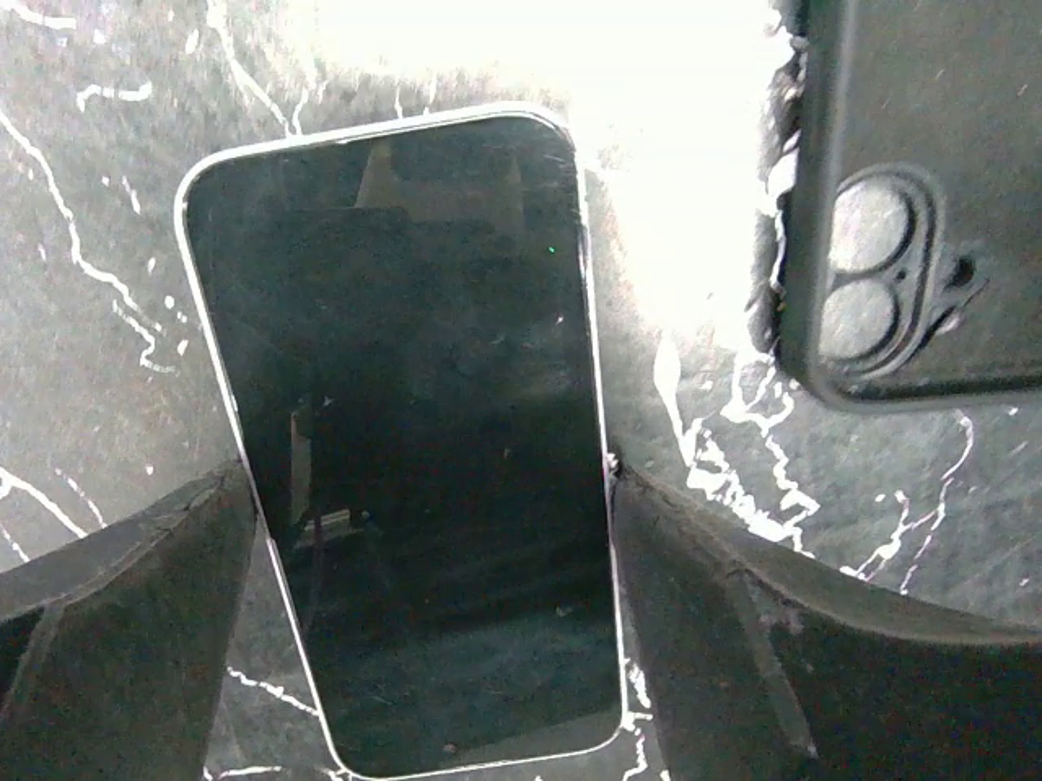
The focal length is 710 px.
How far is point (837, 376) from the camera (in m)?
0.14
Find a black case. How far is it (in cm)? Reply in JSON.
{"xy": [976, 98], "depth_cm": 12.1}
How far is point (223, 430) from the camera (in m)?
0.14
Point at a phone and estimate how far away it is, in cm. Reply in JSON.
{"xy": [381, 239], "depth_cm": 12.3}
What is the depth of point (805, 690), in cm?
6.9
